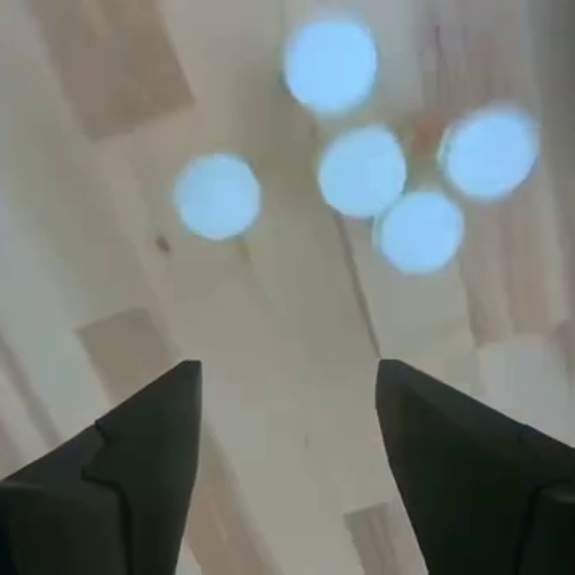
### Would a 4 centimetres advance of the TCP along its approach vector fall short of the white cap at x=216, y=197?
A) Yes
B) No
A

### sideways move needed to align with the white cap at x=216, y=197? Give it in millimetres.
left: 19 millimetres

